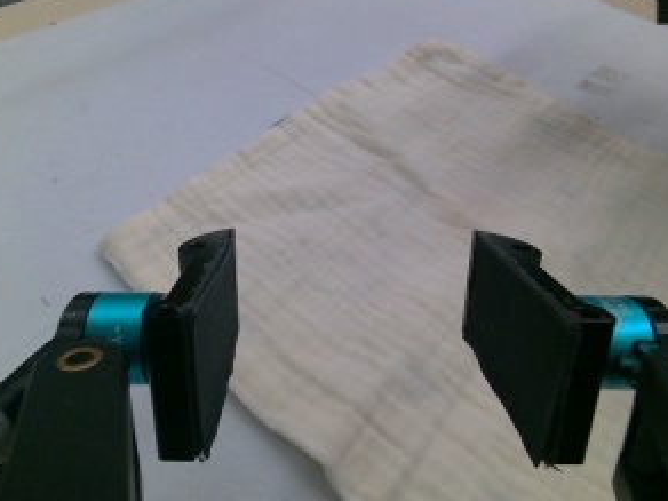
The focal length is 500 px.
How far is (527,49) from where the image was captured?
390 mm

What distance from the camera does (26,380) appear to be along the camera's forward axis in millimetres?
67

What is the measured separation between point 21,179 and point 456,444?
0.228 m

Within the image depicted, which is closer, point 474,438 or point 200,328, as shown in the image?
point 200,328

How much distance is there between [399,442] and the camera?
18.1 cm

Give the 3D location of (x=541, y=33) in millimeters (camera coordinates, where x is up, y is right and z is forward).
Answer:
(177, 168, 410)

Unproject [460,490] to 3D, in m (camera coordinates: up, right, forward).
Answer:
(-0.083, 0.043, 0.174)

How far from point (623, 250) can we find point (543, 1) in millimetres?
297

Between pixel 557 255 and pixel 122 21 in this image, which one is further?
pixel 122 21

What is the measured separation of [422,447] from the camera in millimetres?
182

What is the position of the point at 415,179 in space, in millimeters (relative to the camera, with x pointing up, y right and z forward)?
(39, 44, 274)

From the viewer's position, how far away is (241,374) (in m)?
0.187

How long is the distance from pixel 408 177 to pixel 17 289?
0.195 meters

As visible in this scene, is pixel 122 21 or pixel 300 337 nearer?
pixel 300 337

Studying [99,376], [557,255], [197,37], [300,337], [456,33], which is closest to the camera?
[99,376]

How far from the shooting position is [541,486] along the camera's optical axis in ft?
0.590

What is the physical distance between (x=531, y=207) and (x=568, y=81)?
15.0cm

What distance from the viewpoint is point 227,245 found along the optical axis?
0.320ft

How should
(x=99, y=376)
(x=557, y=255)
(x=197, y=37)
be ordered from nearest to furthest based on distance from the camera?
(x=99, y=376) → (x=557, y=255) → (x=197, y=37)

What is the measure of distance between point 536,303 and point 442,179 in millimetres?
205

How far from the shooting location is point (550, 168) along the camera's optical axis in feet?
0.978

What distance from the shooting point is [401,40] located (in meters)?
0.373

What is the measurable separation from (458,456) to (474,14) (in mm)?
363
